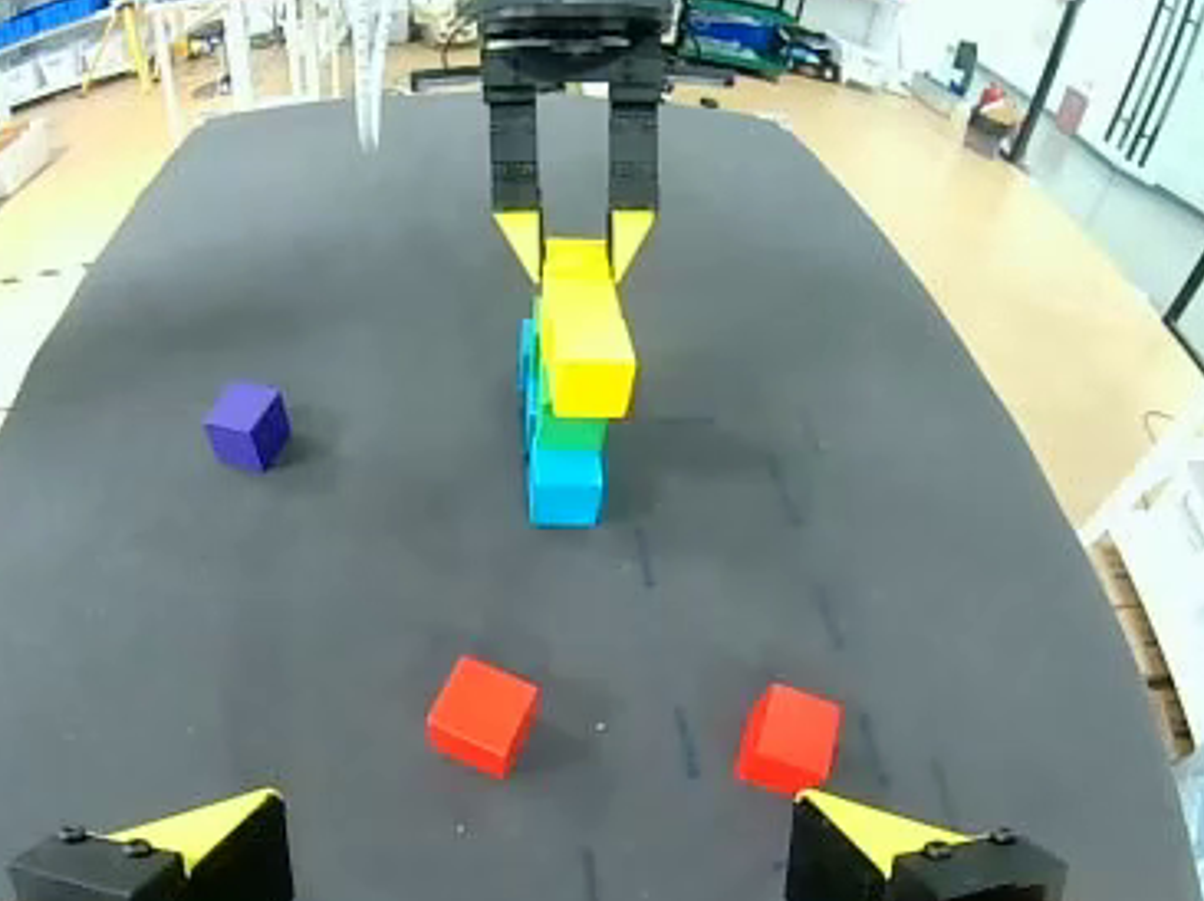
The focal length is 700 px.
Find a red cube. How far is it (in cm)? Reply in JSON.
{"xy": [481, 715], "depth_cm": 23.7}
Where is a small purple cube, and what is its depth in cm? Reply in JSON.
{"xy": [248, 425], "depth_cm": 30.1}
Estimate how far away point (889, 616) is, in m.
0.312
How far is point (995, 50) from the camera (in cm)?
338.5
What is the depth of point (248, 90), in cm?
214.6
